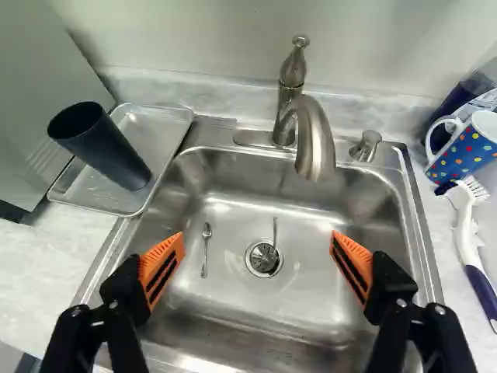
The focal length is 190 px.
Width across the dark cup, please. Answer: approx. 8.4 cm
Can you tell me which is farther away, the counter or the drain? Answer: the drain
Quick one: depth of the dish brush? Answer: approx. 33.7 cm
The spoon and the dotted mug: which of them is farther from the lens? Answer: the spoon
